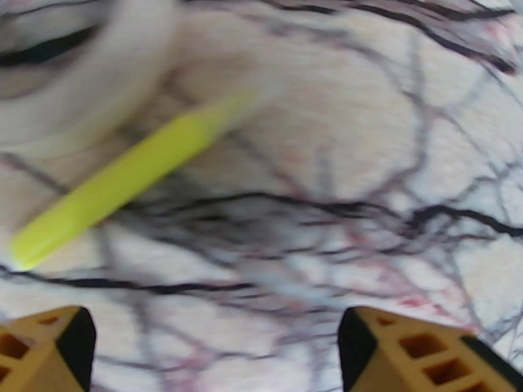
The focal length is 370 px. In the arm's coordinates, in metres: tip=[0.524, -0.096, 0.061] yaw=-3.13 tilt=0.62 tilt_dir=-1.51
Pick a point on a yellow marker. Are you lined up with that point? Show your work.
Yellow marker: at (118, 186)
Going straight down, the gripper lands at: (202, 279)
Gap right in the picture ≈ -0.031 m
Gap up in the picture ≈ 0.037 m
Picture right, in the arm's axes = (cos(yaw), sin(yaw)) = (cos(-3.13), sin(-3.13)) = (-1.000, -0.012)
Picture up, in the arm's axes = (-sin(yaw), cos(yaw)) = (0.012, -1.000)
Move = gap right × picture right + gap up × picture up = -0.031 × (-1.000, -0.012) + 0.037 × (0.012, -1.000) = (0.031, -0.037) m
New position = tip + move = (0.524, -0.096) + (0.031, -0.037) = (0.555, -0.133) m
Distance to move = √(0.031² + (-0.037)²) = 0.048 m
Lined up (within 0.02 m)? 0.048 ≥ 0.02, so no
